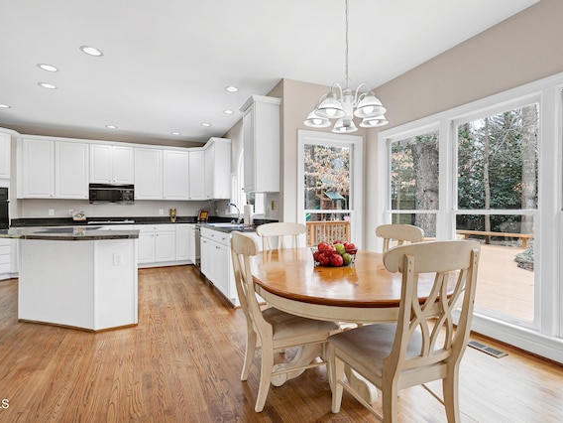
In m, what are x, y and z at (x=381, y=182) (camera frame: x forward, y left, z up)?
(3.95, -1.27, 0.37)

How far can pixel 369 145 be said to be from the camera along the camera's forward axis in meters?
4.14

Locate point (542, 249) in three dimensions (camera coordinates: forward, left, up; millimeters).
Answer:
(2339, -2012, -293)

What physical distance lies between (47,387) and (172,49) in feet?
9.76

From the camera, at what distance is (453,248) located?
1204 millimetres

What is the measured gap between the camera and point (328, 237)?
4.09 meters

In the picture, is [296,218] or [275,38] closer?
[275,38]

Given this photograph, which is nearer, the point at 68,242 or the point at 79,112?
the point at 68,242

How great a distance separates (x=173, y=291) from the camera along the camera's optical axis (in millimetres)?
4526

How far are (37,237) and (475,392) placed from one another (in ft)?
12.1

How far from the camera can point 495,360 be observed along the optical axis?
2.31 m

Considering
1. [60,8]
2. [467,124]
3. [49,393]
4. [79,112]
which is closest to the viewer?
[49,393]

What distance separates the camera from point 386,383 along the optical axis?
4.18 feet

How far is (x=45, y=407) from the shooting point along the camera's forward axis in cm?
191

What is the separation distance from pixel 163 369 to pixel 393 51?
3481mm

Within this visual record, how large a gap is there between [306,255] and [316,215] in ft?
5.60

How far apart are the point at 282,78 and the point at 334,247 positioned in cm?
256

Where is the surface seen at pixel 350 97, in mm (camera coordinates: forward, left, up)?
(2140, -475, 779)

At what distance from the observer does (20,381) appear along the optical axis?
219 cm

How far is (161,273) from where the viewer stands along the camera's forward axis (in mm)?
5753

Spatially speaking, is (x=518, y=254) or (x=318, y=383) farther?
(x=518, y=254)

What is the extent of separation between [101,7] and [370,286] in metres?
2.88

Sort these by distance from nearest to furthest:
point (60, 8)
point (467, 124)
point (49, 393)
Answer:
point (49, 393), point (60, 8), point (467, 124)
